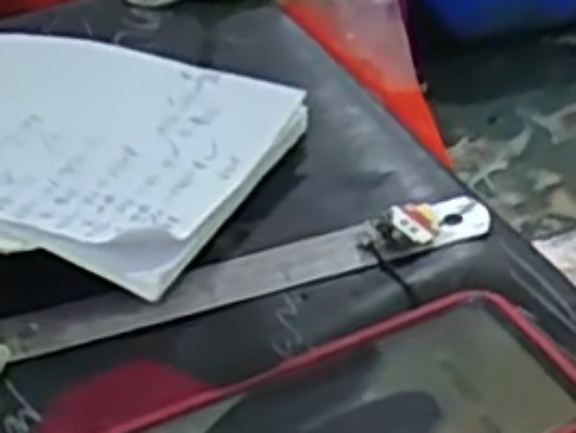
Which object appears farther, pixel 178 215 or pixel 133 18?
pixel 133 18

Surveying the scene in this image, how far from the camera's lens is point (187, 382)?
1.313ft

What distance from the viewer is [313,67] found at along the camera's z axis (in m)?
0.62

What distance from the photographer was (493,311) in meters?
0.40

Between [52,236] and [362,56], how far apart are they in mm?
345

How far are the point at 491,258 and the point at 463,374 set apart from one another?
79 millimetres

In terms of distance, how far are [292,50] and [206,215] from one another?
0.618ft

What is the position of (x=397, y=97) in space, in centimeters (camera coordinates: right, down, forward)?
(7.1, -7.7, 78.4)

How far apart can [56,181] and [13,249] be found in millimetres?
39

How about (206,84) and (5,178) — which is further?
(206,84)

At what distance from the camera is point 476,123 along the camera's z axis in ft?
7.00

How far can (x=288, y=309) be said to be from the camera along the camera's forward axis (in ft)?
1.46

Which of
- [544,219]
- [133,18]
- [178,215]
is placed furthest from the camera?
[544,219]

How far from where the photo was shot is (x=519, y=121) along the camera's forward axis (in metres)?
2.13

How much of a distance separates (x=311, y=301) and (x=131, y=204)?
3.38 inches

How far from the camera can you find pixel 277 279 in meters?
0.46

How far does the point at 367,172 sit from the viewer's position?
508 millimetres

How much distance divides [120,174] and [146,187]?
0.053ft

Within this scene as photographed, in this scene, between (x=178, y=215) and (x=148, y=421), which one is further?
(x=178, y=215)

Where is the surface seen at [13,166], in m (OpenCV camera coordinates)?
(-0.108, -0.019, 0.496)

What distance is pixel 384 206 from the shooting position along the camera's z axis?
484 millimetres

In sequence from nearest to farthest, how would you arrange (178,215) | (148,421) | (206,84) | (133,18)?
(148,421)
(178,215)
(206,84)
(133,18)

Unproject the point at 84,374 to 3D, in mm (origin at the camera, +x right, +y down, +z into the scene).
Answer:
(-71, 55, 426)
